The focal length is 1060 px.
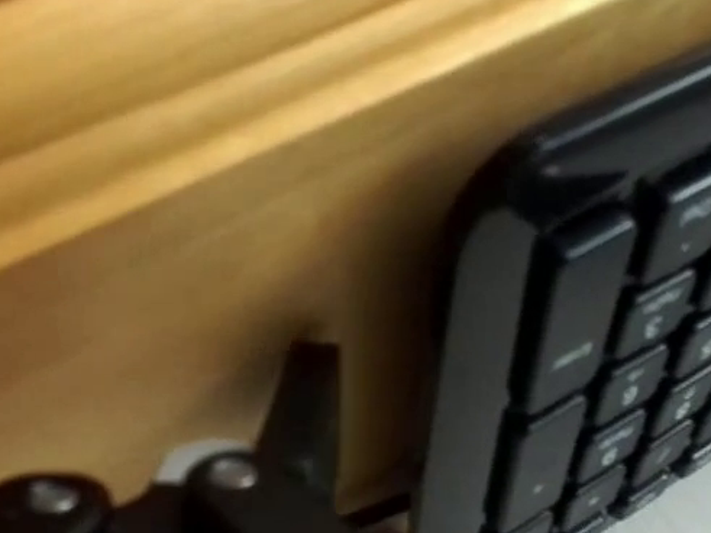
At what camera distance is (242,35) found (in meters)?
0.120

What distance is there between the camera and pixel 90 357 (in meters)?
0.131

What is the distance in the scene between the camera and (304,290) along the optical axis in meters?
0.147

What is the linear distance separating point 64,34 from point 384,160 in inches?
1.70

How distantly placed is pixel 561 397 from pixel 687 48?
0.058 meters

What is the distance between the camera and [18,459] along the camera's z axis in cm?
13.8

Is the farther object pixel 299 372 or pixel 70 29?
pixel 299 372

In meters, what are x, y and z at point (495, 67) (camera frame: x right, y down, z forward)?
(0.018, -0.026, 0.137)

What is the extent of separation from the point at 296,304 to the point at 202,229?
0.026m

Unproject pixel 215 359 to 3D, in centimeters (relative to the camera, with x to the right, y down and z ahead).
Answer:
(-1.9, 1.3, 14.7)

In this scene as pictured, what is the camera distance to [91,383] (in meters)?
0.135

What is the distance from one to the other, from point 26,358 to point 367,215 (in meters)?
0.047

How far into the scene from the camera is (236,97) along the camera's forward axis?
0.122 meters

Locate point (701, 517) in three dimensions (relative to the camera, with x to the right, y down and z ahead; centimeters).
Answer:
(12.4, 9.0, 37.9)

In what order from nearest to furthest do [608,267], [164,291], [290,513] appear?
[290,513], [164,291], [608,267]

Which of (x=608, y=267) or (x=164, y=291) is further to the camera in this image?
(x=608, y=267)

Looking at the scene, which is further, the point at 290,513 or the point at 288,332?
the point at 288,332

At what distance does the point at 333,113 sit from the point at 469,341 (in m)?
0.043

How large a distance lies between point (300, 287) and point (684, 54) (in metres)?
0.064

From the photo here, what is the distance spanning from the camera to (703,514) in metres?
0.380

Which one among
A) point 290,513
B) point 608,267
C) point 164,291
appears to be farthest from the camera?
point 608,267

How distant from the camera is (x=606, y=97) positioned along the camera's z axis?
0.144 m

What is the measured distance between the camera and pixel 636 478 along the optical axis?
0.729ft
